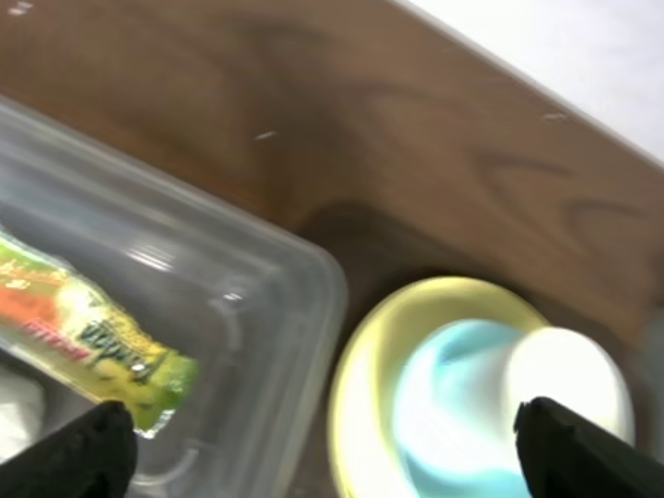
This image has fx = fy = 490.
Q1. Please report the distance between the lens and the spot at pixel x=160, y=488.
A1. about 244 millimetres

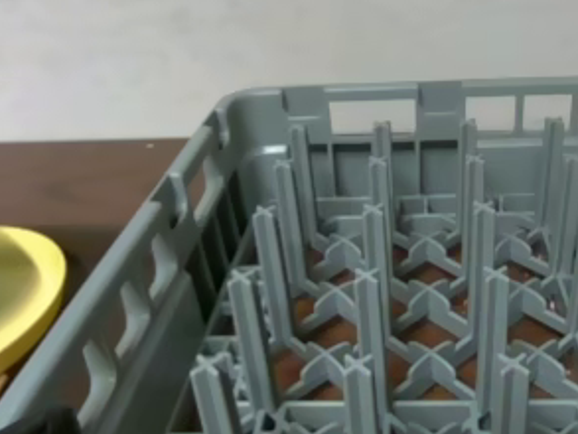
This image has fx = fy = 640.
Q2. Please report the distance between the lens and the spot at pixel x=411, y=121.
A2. about 456 millimetres

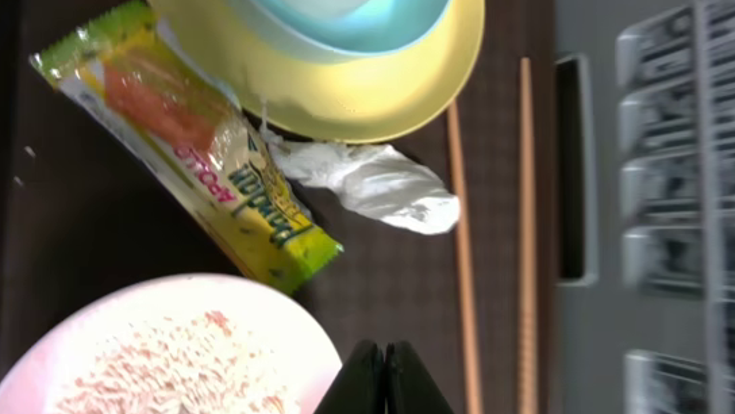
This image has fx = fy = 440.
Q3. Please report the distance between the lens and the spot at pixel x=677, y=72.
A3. about 230 millimetres

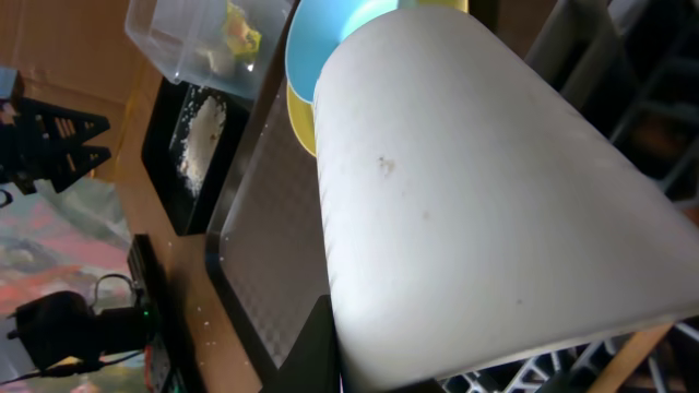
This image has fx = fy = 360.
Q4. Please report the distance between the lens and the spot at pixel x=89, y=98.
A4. about 820 millimetres

